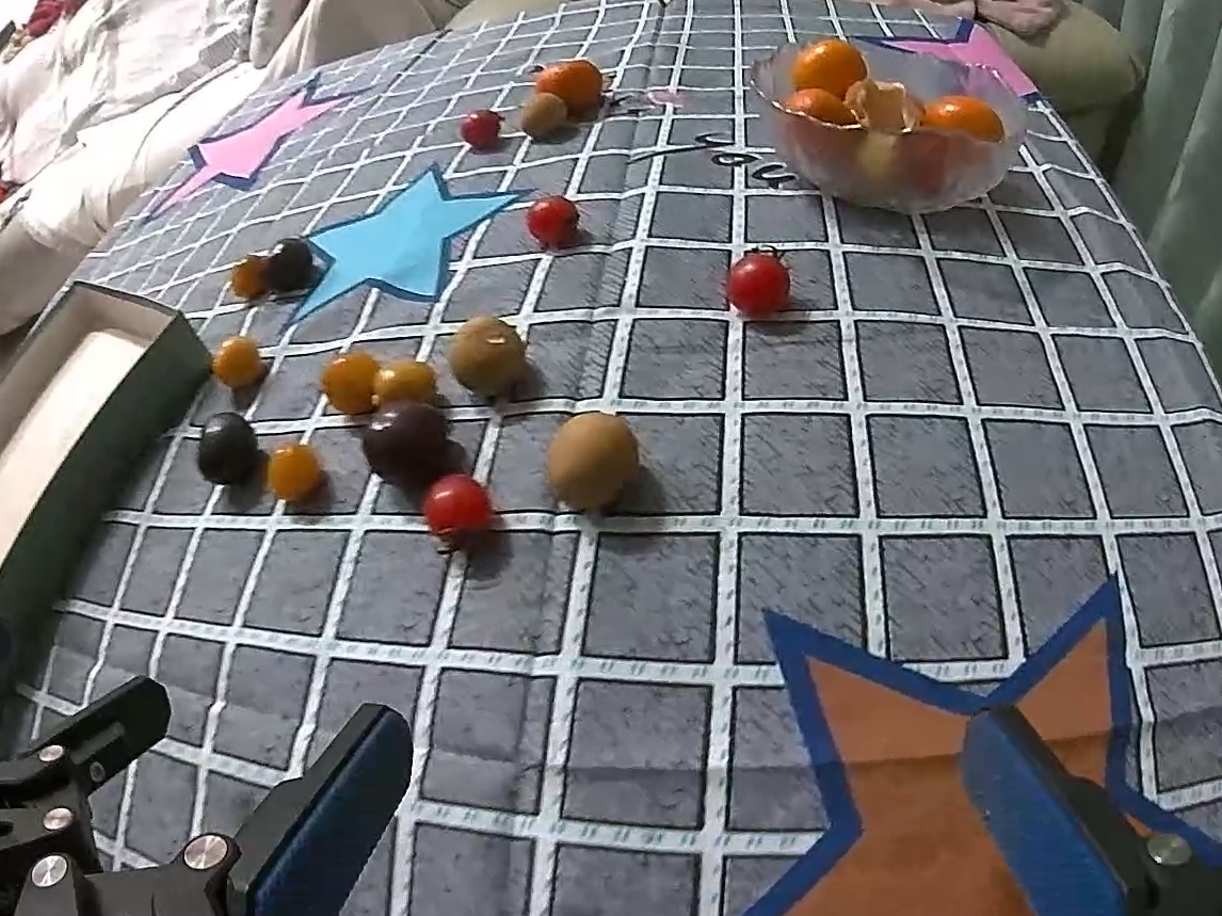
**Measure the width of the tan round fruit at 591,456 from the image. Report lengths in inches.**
1.0 inches.

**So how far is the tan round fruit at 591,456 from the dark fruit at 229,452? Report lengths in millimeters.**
142 millimeters.

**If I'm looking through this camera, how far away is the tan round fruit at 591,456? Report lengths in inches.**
6.8 inches.

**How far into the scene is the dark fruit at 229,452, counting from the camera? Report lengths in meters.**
0.196 meters.

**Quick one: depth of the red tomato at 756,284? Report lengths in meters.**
0.212 meters.

